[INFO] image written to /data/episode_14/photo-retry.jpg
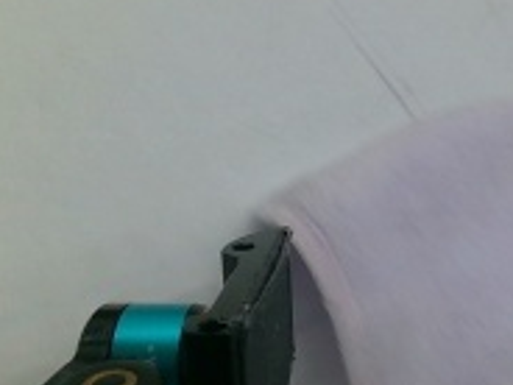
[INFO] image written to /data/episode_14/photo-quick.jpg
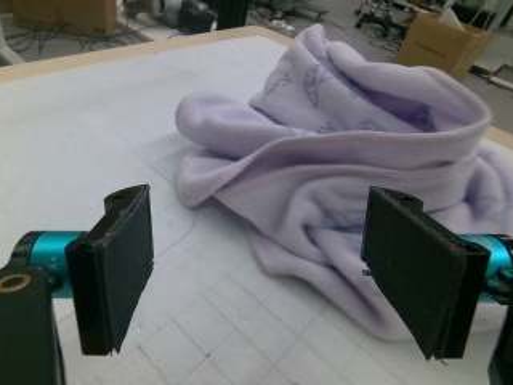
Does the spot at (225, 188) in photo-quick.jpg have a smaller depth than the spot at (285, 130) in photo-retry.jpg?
No.
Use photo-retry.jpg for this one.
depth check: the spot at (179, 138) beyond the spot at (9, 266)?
Yes.
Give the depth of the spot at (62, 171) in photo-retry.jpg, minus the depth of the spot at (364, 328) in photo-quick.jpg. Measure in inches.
-1.4 in.
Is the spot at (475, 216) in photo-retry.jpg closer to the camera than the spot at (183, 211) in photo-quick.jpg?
Yes.
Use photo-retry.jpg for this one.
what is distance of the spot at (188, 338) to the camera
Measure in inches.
2.8 in.
